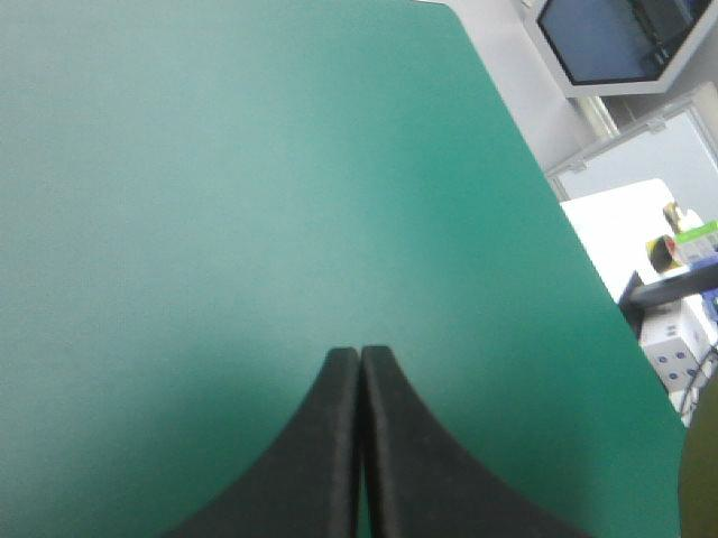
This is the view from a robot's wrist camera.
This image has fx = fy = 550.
the point at (559, 72) depth estimate	4643 millimeters
the point at (554, 160) distance to camera	3902 millimeters
the point at (297, 325) depth value	397 millimeters
spatial distance the point at (559, 72) to the point at (297, 325)	4817 millimeters
straight-line distance the point at (250, 54) to the point at (554, 160)	3752 millimeters
far object the point at (35, 176) vs the point at (223, 242)	The point at (223, 242)
the point at (353, 281) depth from viewpoint	453 millimeters
